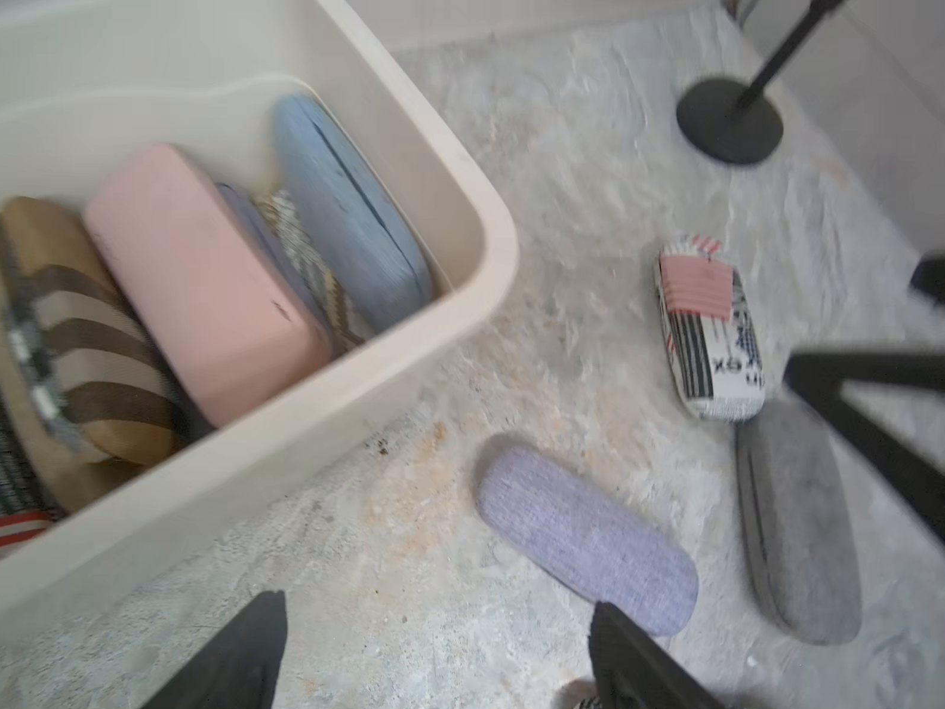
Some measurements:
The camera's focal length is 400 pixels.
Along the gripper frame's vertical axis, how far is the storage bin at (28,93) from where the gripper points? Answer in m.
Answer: 0.116 meters up
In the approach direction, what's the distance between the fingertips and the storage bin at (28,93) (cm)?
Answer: roughly 17.3 centimeters
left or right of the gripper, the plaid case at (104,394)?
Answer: left
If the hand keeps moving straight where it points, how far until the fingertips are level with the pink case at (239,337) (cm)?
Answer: roughly 13.7 centimeters
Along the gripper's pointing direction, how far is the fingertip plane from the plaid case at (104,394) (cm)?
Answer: roughly 9.4 centimeters
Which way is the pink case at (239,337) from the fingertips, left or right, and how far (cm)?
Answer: 10.7 centimeters to the left
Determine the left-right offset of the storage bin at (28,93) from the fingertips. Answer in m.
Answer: 0.202 meters to the left
